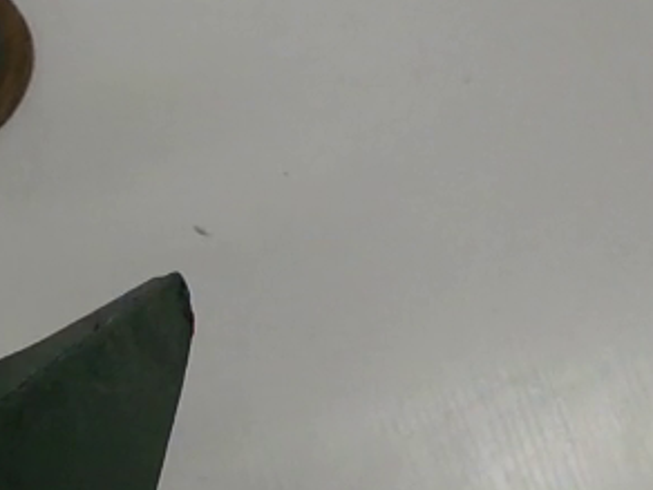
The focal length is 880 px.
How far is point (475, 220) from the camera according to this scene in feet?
1.223

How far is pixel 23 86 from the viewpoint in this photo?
39.4 centimetres

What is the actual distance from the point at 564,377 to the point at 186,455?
15.2 cm

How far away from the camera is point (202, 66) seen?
1.301 ft

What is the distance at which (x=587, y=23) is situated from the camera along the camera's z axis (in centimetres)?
39.9

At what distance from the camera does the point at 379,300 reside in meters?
0.364

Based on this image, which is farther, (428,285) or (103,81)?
(103,81)

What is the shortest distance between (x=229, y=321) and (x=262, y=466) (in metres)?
0.059

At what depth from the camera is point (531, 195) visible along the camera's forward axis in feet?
1.231

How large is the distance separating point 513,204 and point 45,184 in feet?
0.647

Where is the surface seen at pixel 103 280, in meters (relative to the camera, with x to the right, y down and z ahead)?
(-0.089, 0.014, 0.370)

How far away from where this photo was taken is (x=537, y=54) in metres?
0.395

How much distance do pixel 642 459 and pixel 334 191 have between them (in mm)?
168

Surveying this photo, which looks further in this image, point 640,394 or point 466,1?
point 466,1

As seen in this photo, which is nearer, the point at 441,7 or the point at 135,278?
the point at 135,278

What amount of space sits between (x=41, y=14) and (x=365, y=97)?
150 millimetres

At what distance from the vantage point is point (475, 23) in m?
0.400

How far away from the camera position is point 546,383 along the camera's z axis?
1.155 feet

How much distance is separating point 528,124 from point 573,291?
0.079 meters

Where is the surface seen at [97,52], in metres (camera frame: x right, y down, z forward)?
(-0.101, -0.085, 0.399)

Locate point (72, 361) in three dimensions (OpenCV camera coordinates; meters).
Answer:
(-0.030, 0.014, 0.110)
